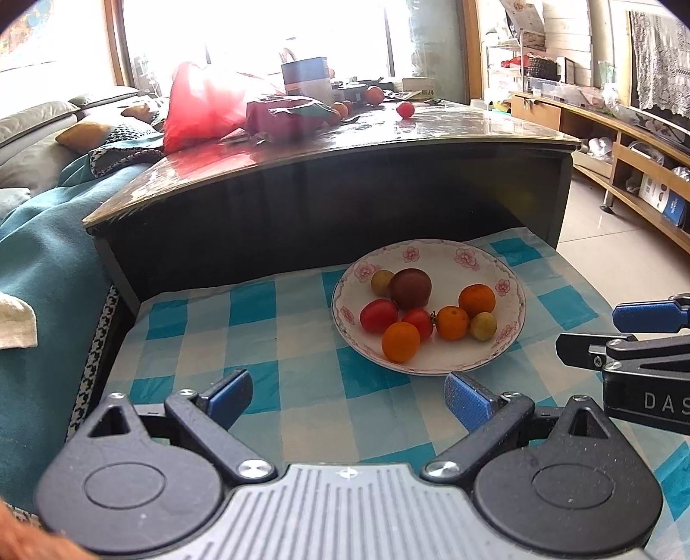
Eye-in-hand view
In this image, the depth of the spot at pixel (x=586, y=468) is roughly 48 mm.
The spot at pixel (x=374, y=243) lies at roughly 378 mm from the camera.
Along the camera's viewing axis, the spot at pixel (x=593, y=476) is 45 mm out.
In terms of distance to the camera, between the spot at pixel (x=341, y=346) and the spot at pixel (x=468, y=446) the larger belongs to the spot at pixel (x=341, y=346).
The image puts the spot at pixel (x=514, y=403) at a depth of 86 mm.
The estimated distance from the spot at pixel (x=364, y=312) to the spot at pixel (x=586, y=468) is 240 mm.
The spot at pixel (x=364, y=312) appears at a camera distance of 284 mm.
Taking depth into account, the spot at pixel (x=593, y=476) and the spot at pixel (x=468, y=446) are 32 mm apart.
